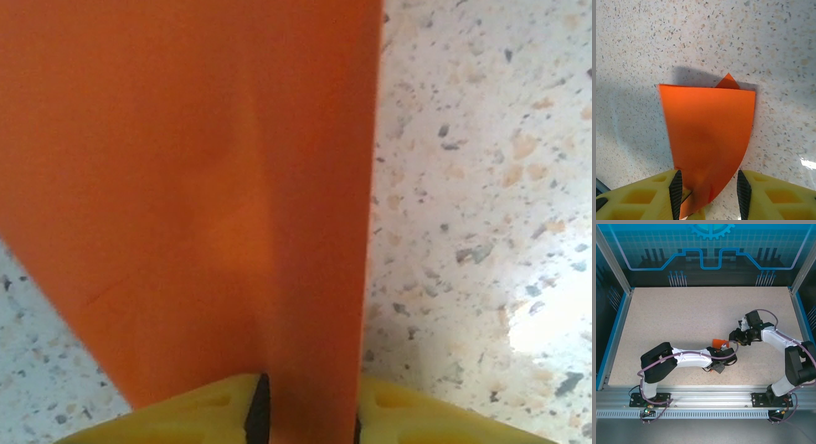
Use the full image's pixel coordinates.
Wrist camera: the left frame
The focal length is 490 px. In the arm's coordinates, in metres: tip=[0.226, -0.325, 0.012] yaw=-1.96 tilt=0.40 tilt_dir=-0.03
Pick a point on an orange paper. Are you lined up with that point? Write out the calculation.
Orange paper: pixel (185, 110)
Going straight down, the gripper lands at: (302, 398)
Offset right in the image ≈ -0.022 m
Offset up in the image ≈ 0.054 m
Image right, in the arm's axes = (cos(yaw), sin(yaw)) = (cos(-1.96), sin(-1.96)) = (-0.379, -0.925)
Image up, in the arm's axes = (-sin(yaw), cos(yaw)) = (0.925, -0.379)
Move = offset right × image right + offset up × image up = -0.022 × (-0.379, -0.925) + 0.054 × (0.925, -0.379) = (0.058, 0.000) m
Goal = tip + move = (0.226, -0.325) + (0.058, 0.000) = (0.284, -0.325) m
Distance to move = √(0.058² + 0.000²) = 0.058 m
Lined up (within 0.02 m)? 0.058 ≥ 0.02, so no
